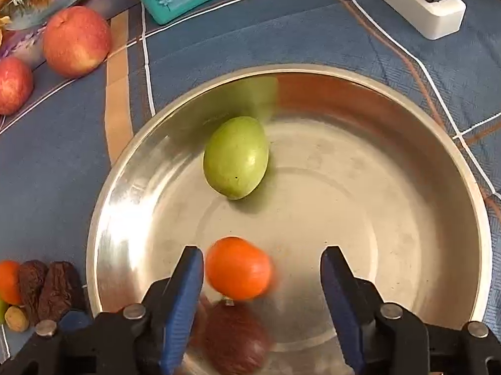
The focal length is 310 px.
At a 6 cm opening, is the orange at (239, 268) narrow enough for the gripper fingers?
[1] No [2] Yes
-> 2
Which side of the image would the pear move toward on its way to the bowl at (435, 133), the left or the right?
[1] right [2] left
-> 1
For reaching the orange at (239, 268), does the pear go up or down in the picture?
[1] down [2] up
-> 1
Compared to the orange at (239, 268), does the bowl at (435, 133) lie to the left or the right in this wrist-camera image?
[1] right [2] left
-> 1
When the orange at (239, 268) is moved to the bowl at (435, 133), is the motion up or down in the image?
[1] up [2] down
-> 1
